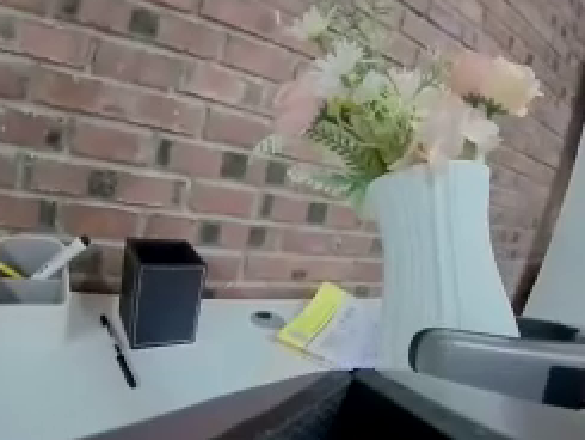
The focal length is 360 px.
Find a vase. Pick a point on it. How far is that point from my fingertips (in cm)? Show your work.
Where the fingertips would meet: pixel (366, 348), depth ~ 11.0 cm
Vase: pixel (428, 211), depth ~ 17.9 cm
Ahead = object depth - fingertip depth = 17.9 - 11.0 = 6.9 cm
Right of the fingertips ~ 3.6 cm
Down from the fingertips ~ -3.9 cm
Distance = sqrt(ahead**2 + right**2 + down**2) = sqrt(6.9**2 + 3.6**2 + (-3.9)**2) = 8.7 cm
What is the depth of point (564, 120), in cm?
112.5
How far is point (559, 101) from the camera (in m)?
1.08
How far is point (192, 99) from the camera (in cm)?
50.2
